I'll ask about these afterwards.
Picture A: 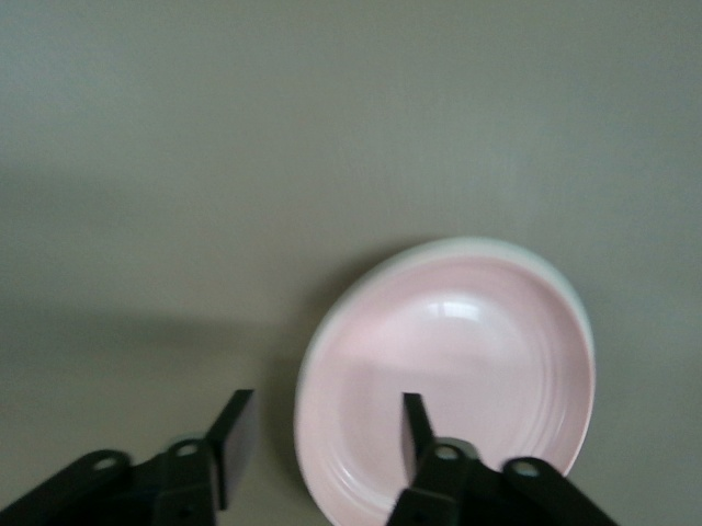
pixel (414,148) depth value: 0.247m
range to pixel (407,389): 0.255m
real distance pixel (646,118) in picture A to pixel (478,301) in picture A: 0.165m
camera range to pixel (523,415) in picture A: 0.269m
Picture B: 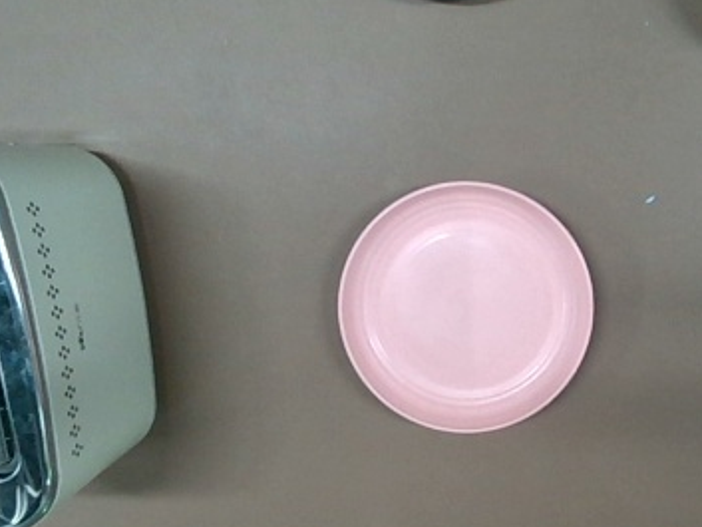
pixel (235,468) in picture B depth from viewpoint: 0.660m
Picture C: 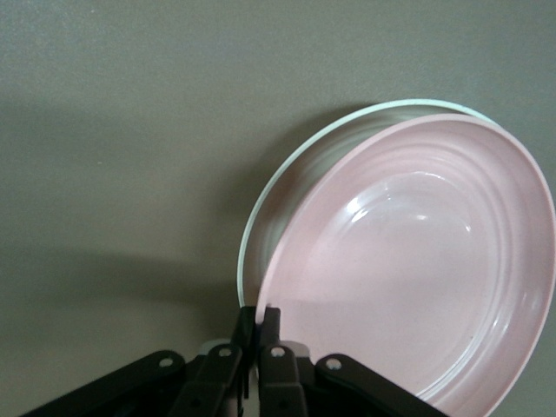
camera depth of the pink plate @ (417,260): 0.190m
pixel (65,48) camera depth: 0.160m
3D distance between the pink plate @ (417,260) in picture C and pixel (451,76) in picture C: 0.110m
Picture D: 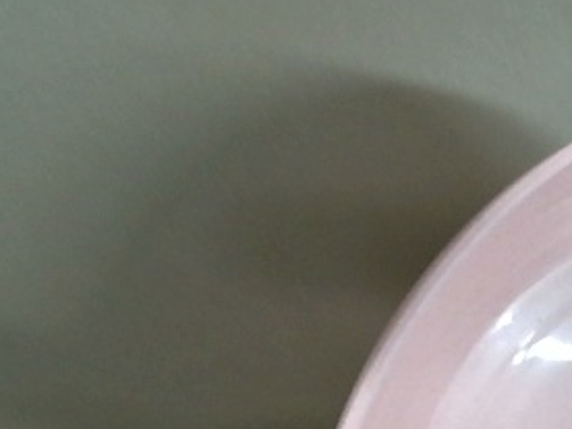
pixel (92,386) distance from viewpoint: 0.278m
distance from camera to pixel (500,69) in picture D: 0.272m
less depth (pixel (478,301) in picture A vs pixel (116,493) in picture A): pixel (116,493) in picture A
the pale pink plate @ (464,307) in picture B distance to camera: 0.613m
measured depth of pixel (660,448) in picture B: 0.598m
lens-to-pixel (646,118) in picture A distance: 0.272m
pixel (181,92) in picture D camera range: 0.267m
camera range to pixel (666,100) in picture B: 0.571m
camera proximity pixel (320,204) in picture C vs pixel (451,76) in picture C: pixel (320,204) in picture C
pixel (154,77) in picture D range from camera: 0.265m
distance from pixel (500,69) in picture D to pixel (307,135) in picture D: 0.068m
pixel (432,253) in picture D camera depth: 0.279m
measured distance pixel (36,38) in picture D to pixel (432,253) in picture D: 0.144m
